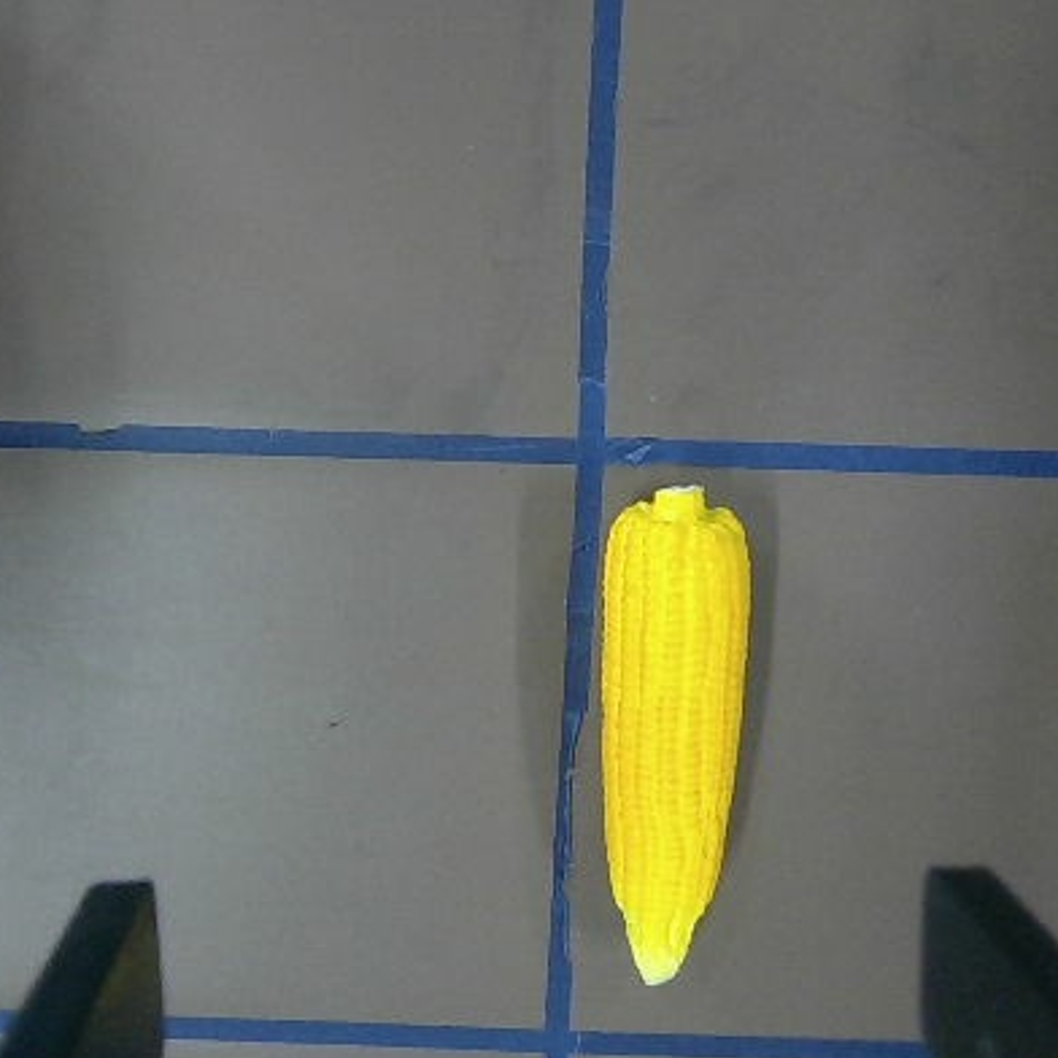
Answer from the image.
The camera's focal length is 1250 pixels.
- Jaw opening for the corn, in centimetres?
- 5.0cm
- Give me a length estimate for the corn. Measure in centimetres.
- 18.1cm
